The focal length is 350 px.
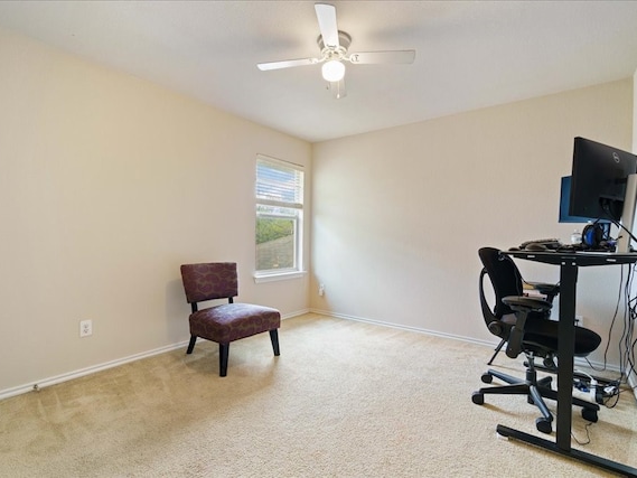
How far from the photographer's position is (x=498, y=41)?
7.62 ft

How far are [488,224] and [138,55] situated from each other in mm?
3393

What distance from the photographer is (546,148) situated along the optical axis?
3150 millimetres

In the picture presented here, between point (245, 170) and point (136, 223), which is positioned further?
point (245, 170)

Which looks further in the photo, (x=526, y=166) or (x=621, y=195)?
(x=526, y=166)

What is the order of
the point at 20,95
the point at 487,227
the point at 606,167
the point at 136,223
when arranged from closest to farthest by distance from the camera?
the point at 606,167 → the point at 20,95 → the point at 136,223 → the point at 487,227

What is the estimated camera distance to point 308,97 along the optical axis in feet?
10.8

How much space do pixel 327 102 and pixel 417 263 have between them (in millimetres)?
1978

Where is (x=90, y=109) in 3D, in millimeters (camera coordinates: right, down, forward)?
(-1762, -1001, 2641)

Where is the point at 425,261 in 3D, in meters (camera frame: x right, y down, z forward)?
(1.19, 0.25, 3.84)

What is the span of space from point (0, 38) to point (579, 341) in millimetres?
3950

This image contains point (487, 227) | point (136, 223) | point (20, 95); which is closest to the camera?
point (20, 95)

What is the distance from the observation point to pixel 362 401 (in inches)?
88.6

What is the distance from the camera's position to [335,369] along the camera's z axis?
9.06 feet

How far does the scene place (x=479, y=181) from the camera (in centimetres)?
351

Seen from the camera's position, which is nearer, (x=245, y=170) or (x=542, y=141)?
(x=542, y=141)

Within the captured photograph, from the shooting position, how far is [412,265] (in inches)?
155

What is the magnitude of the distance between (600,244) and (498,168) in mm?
1536

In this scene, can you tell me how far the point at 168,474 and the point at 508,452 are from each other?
1636 mm

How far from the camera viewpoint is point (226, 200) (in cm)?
371

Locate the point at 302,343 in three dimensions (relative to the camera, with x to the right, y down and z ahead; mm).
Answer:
(-158, 1034, 3428)

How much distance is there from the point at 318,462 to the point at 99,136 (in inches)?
109

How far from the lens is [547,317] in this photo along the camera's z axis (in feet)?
7.55
